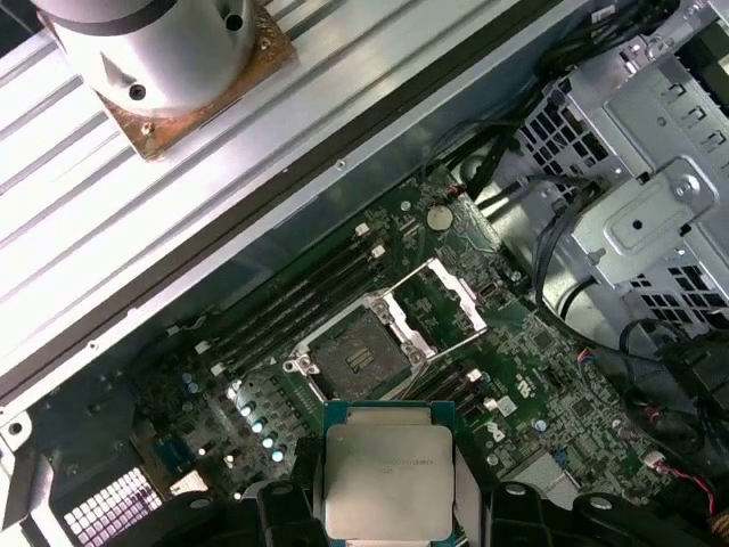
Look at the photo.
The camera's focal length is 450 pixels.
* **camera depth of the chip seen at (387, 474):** 6 inches
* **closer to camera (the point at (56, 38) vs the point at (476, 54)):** the point at (476, 54)
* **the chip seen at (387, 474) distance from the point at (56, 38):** 17 inches
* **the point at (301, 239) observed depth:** 12 inches
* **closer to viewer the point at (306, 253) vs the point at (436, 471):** the point at (436, 471)
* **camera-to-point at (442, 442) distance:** 6 inches
